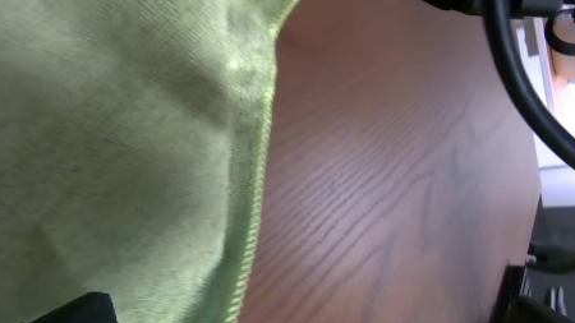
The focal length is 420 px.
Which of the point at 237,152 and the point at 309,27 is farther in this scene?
the point at 309,27

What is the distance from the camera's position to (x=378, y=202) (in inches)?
10.01

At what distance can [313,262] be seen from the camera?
0.647 feet

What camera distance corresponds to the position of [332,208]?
0.702 feet

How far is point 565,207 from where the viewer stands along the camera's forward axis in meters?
3.203

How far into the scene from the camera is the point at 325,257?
8.08 inches

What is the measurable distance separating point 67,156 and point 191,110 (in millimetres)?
44

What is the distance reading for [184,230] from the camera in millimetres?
130

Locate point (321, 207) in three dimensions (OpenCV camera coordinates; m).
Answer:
(0.017, 0.023, 0.206)

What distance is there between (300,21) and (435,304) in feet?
0.765

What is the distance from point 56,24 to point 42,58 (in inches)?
0.40

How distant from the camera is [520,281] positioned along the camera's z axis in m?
0.482

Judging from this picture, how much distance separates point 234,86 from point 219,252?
0.202 ft

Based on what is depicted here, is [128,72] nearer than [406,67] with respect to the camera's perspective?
Yes

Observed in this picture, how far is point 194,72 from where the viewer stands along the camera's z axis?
0.479 feet

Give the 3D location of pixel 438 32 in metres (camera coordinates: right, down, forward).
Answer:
(0.138, -0.118, 0.374)

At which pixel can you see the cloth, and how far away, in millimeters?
(60, 106), 113 millimeters

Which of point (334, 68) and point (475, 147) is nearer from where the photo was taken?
point (334, 68)
